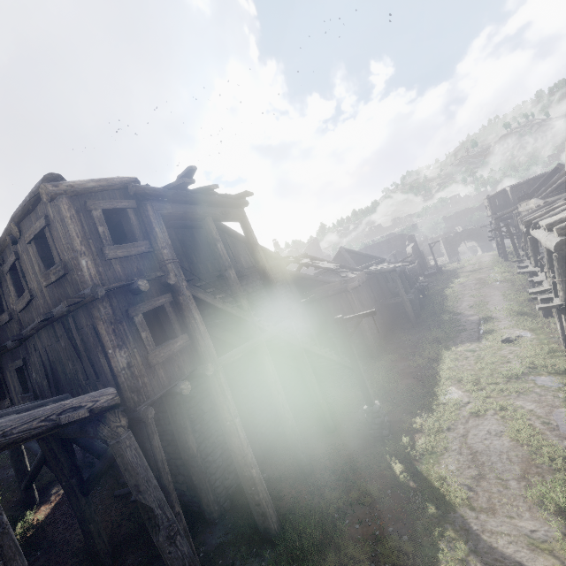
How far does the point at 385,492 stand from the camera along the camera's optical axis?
8.12 metres

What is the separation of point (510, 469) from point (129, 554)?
35.9 feet

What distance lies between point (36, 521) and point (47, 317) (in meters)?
8.50

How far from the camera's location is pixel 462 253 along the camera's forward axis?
66688 mm

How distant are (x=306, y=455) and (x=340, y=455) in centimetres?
136

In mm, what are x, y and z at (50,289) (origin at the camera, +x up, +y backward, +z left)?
(-171, -7285, 5976)

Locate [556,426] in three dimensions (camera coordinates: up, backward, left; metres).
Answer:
(-4.14, -8.15, -7.88)

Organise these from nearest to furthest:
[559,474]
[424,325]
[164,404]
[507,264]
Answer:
1. [559,474]
2. [164,404]
3. [424,325]
4. [507,264]

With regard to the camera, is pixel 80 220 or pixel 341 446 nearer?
pixel 80 220

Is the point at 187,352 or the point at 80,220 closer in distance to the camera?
the point at 80,220

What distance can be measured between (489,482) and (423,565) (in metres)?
2.76

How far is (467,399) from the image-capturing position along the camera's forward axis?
1090cm

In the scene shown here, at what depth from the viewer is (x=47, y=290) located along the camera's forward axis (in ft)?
24.2

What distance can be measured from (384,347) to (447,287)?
51.7 feet

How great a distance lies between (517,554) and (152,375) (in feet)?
27.4

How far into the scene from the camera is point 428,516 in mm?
6875

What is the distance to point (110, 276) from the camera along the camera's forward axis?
689cm

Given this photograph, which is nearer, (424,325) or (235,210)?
(235,210)

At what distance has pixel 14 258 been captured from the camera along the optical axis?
26.0 feet

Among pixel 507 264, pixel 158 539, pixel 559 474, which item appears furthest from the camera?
pixel 507 264

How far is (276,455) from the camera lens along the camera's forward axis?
1141 cm

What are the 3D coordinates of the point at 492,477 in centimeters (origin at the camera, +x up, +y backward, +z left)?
(-500, -729, -539)

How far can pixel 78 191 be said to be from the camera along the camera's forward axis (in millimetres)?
6859
